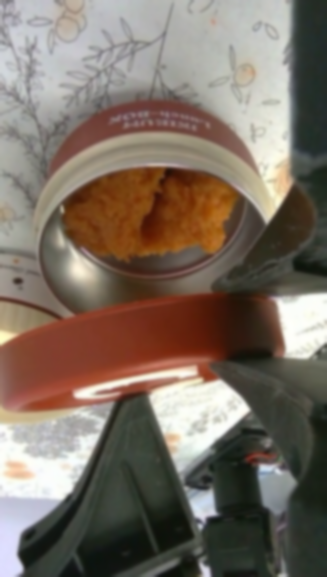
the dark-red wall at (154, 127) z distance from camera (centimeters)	16.4
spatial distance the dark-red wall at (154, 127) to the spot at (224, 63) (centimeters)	5.0
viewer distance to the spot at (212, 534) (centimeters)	45.8
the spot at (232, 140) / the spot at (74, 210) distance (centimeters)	7.6
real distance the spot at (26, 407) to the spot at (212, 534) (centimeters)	42.0
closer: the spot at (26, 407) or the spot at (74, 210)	spot at (26, 407)
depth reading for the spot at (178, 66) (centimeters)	18.4
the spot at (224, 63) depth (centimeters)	18.4
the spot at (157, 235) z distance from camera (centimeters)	20.6
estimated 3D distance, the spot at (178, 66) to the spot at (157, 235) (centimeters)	7.4
